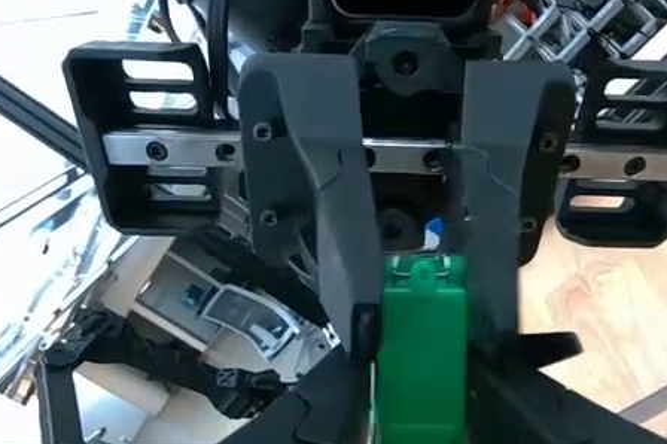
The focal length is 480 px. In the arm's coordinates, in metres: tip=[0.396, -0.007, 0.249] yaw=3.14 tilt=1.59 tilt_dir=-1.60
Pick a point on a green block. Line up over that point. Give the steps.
Green block: pixel (422, 352)
Spot straight below the gripper: (408, 347)
Gap right in the image ≈ 0.007 m
Gap up in the image ≈ -0.019 m
Image right, in the arm's axes = (cos(yaw), sin(yaw)) = (cos(3.14), sin(3.14)) = (-1.000, 0.002)
Image up, in the arm's axes = (-sin(yaw), cos(yaw)) = (-0.002, -1.000)
Move = gap right × image right + gap up × image up = 0.007 × (-1.000, 0.002) + (-0.019) × (-0.002, -1.000) = (-0.007, 0.019) m
New position = tip + move = (0.396, -0.007) + (-0.007, 0.019) = (0.389, 0.012) m
Distance to move = √((-0.007)² + 0.019²) = 0.02025 m
Lined up before the move (within 0.02 m)? 0.02025 ≥ 0.02, so no
